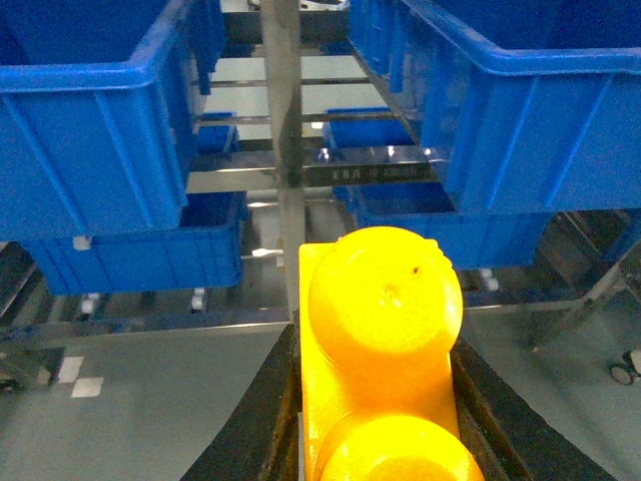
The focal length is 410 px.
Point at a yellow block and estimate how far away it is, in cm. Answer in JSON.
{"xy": [382, 303], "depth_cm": 7.0}
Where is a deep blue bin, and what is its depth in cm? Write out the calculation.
Pixel: (192, 256)
Edges: (28, 250), (238, 238)
Size in the image = sqrt((238 - 28)^2 + (250 - 238)^2) = 210 px
Actual size ≈ 41.5 cm
Distance = focal length * actual size / size in the image = 410 * 41.5 / 210 = 81.0 cm
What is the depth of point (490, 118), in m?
0.370
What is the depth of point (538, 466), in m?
0.061
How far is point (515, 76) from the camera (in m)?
0.341
